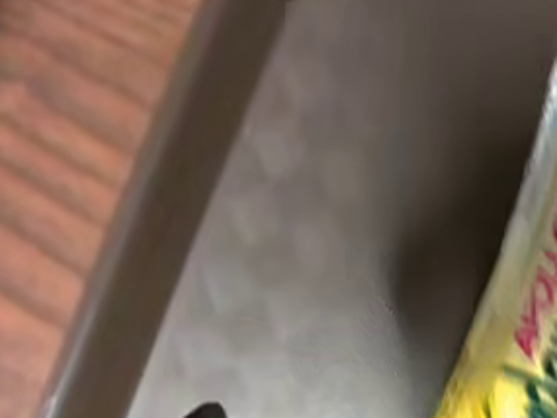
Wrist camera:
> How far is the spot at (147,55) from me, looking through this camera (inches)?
6.9 in.
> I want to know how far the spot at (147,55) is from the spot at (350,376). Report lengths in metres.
0.097 m.
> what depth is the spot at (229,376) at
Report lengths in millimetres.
160 mm.
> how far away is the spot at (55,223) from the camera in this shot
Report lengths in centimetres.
17.7 cm.
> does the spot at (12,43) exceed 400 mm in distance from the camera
No.
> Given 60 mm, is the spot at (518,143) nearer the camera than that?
No.
